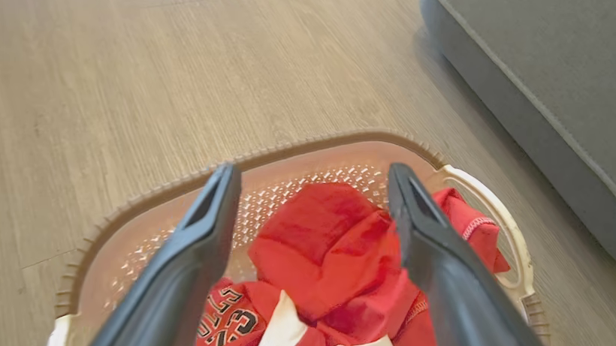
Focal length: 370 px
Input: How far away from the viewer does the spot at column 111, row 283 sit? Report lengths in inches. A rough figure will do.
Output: 10
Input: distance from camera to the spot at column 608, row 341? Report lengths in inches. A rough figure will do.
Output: 17
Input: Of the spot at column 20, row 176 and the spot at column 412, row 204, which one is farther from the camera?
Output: spot at column 20, row 176
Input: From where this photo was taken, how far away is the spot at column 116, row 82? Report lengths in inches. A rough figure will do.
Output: 18
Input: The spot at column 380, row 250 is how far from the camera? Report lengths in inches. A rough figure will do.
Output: 13
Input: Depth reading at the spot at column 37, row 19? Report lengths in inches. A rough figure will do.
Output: 19
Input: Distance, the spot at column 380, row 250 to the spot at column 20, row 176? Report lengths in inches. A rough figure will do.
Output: 15
